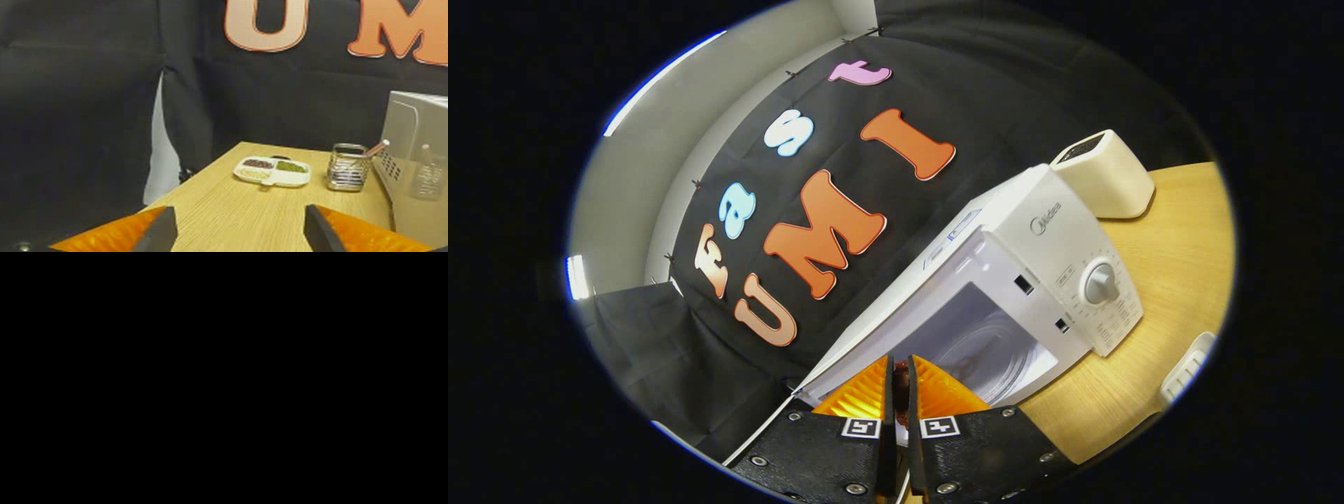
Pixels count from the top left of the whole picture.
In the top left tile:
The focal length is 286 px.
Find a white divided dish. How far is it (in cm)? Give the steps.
Pixel: (273, 169)
Endpoints: (233, 168), (310, 174)
Apparent size = sqrt((310 - 233)^2 + (174 - 168)^2) = 77 px
Actual size ≈ 17.8 cm
Distance from the camera = focal length * actual size / apparent size = 286 * 17.8 / 77 = 66.1 cm
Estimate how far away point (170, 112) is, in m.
1.123
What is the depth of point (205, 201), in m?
0.477
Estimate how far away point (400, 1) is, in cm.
77.0
